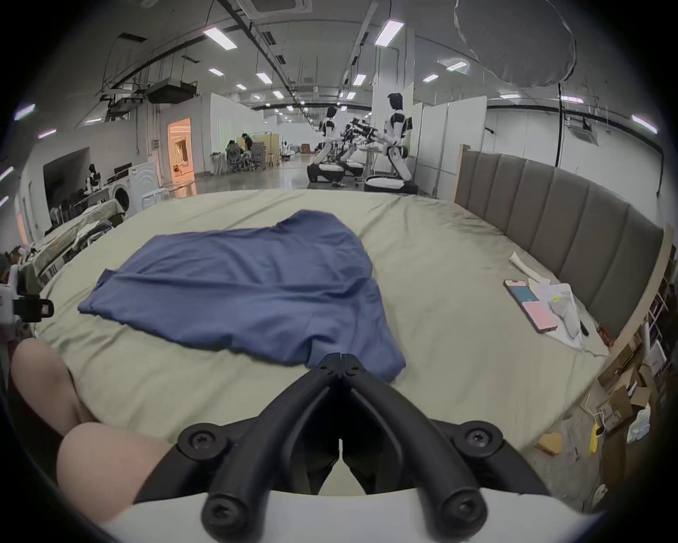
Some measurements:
In this photo, of point (259, 208) and point (446, 210), the more distant one is point (446, 210).
In this photo, of point (400, 155) and point (384, 169), the more distant one is point (384, 169).
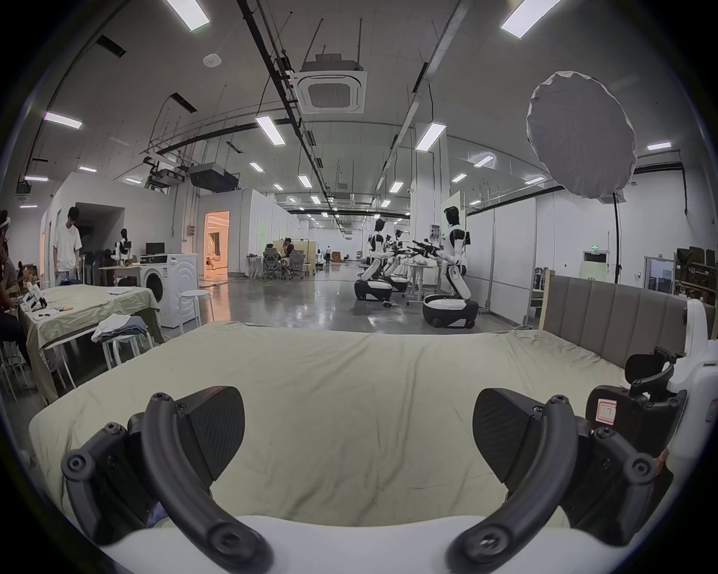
In this photo, of point (501, 153) and point (452, 372), the more distant one is point (501, 153).
In this photo, of point (526, 325) and point (292, 216), the more distant one is point (292, 216).
